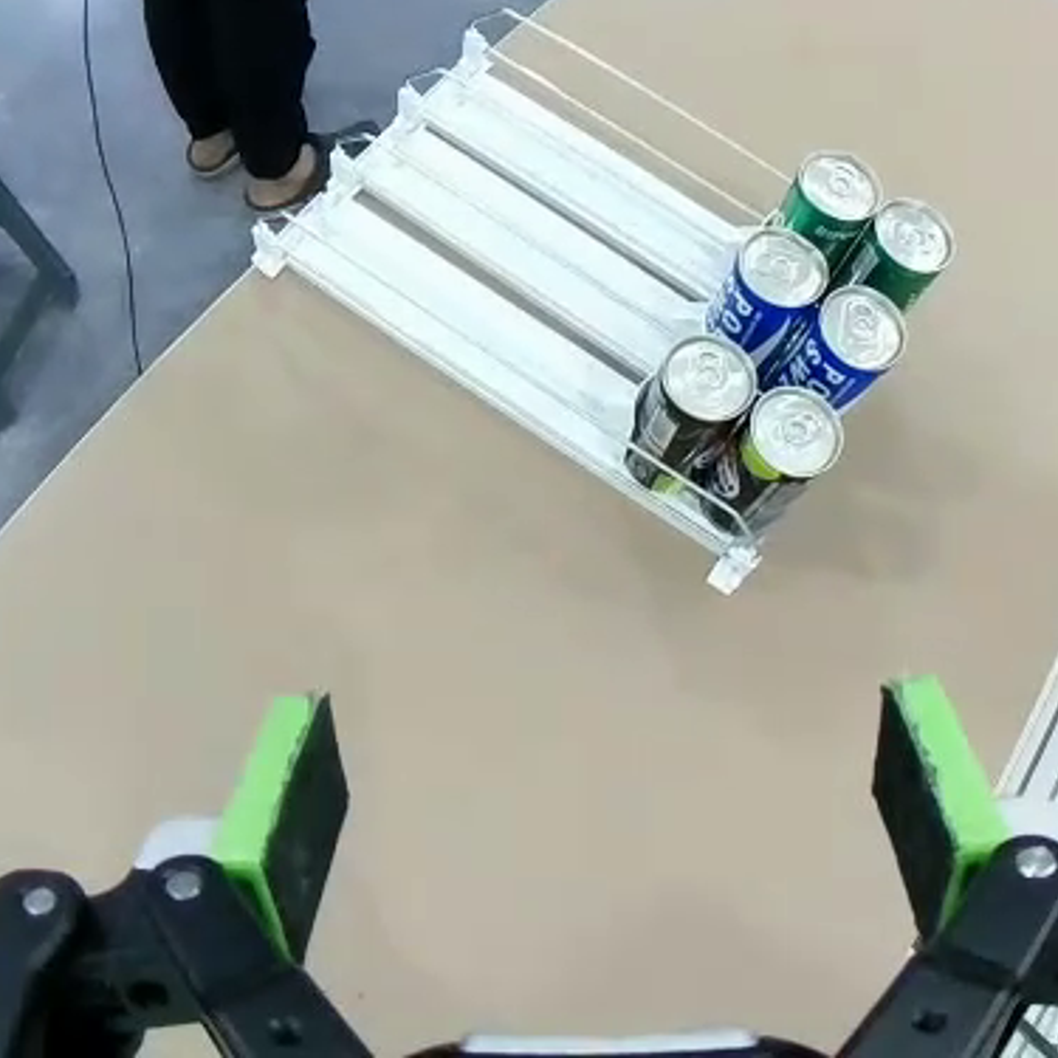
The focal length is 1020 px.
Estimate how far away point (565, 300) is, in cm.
67.5
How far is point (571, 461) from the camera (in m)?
0.64
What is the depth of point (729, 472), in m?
0.56
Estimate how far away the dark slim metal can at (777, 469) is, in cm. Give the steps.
True span: about 4.6 cm
Edge pixels: (739, 432), (799, 491)
Span in the image = sqrt((799 - 739)^2 + (491 - 432)^2) = 84 px
Depth = focal length * true span / span in the image = 1020 * 4.6 / 84 = 55.9 cm
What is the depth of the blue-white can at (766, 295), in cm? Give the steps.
True span: about 4.8 cm
Edge pixels: (732, 272), (804, 321)
Span in the image = sqrt((804 - 732)^2 + (321 - 272)^2) = 87 px
Depth = focal length * true span / span in the image = 1020 * 4.8 / 87 = 56.3 cm
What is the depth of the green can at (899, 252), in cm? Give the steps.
True span: about 5.0 cm
Edge pixels: (865, 234), (939, 275)
Span in the image = sqrt((939 - 865)^2 + (275 - 234)^2) = 85 px
Depth = focal length * true span / span in the image = 1020 * 5.0 / 85 = 60.0 cm
